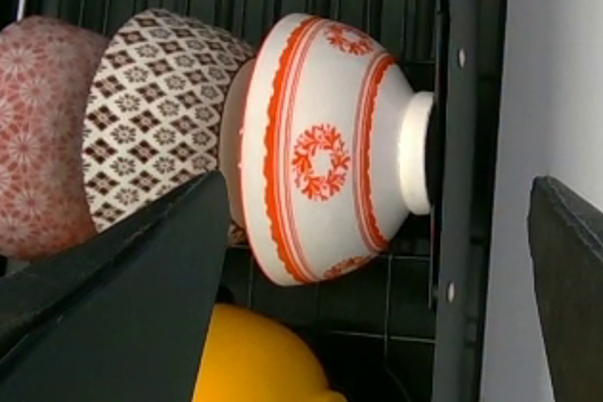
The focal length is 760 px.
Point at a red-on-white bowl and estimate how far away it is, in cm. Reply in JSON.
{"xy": [16, 146], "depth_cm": 30.9}
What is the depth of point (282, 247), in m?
0.277
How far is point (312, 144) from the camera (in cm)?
26.8
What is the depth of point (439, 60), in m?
0.299
